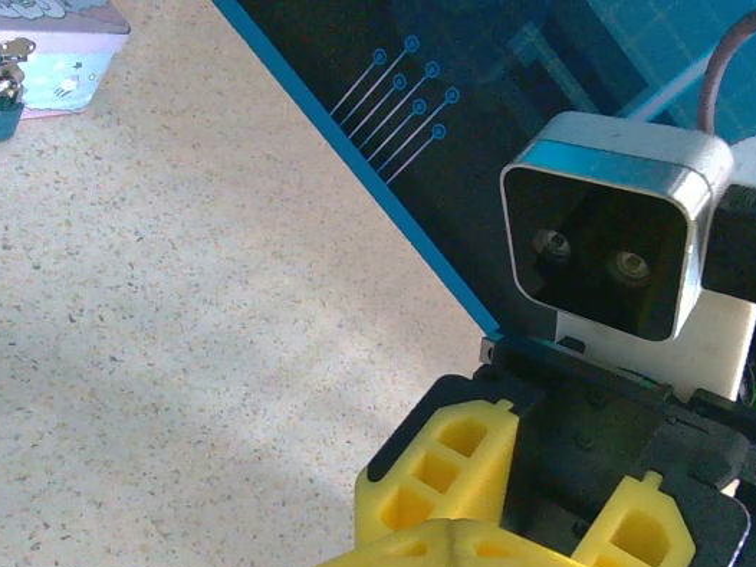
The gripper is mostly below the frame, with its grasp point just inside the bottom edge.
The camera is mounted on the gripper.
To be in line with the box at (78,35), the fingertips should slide 23 cm to the left.
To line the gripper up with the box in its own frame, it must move 9 cm up.
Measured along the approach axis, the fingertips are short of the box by 31 cm.
